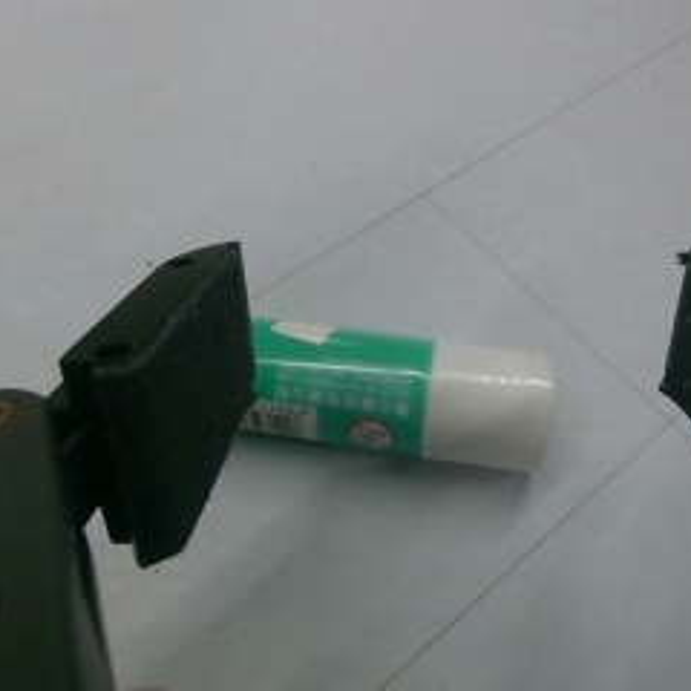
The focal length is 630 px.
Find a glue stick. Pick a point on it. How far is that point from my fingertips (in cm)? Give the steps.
Where the fingertips would meet: pixel (448, 318), depth ~ 10.8 cm
Glue stick: pixel (381, 393), depth ~ 12.7 cm
Ahead = object depth - fingertip depth = 12.7 - 10.8 = 1.9 cm
Right of the fingertips ~ -1.3 cm
Down from the fingertips ~ 1.4 cm
Distance = sqrt(ahead**2 + right**2 + down**2) = sqrt(1.9**2 + (-1.3)**2 + 1.4**2) = 2.7 cm
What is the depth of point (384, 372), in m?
0.128
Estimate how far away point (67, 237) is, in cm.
17.3
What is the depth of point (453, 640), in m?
0.127
